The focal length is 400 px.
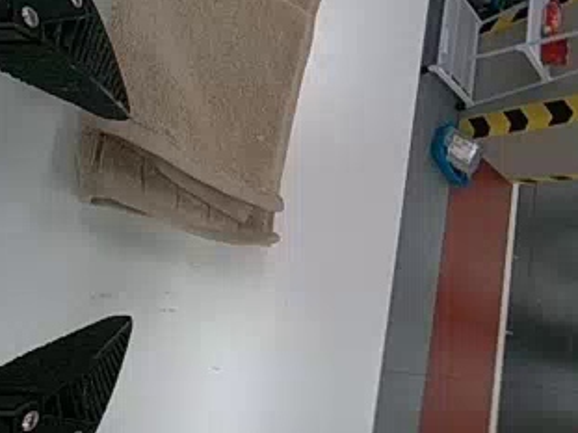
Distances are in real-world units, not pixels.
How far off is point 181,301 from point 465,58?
2374mm

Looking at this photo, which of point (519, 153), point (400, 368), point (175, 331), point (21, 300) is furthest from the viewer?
point (519, 153)

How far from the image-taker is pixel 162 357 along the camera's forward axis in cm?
29.4

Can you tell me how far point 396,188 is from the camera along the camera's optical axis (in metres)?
0.494

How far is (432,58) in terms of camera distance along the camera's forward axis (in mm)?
2102

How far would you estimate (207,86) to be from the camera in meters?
0.317

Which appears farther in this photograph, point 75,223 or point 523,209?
point 523,209

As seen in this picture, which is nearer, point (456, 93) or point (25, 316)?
point (25, 316)

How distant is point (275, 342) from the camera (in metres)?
0.365

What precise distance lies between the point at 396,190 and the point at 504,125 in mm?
1988

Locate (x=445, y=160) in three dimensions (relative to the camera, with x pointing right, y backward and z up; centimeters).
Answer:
(80.2, -207.0, 28.6)

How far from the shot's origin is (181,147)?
11.18 inches

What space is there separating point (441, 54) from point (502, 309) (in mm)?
1665

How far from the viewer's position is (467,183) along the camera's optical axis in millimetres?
2163

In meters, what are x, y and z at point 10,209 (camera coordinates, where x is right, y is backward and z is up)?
(-0.164, -0.236, 0.004)

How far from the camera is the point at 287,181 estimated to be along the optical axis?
379 mm

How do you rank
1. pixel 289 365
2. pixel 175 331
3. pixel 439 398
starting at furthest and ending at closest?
pixel 439 398
pixel 289 365
pixel 175 331

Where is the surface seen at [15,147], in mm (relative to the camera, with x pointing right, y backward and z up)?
(-163, -239, 41)

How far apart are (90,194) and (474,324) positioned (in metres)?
2.508

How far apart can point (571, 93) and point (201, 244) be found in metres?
2.199

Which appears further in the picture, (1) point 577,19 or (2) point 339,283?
(1) point 577,19

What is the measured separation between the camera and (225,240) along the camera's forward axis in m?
0.313

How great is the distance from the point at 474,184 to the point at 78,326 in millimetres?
2496
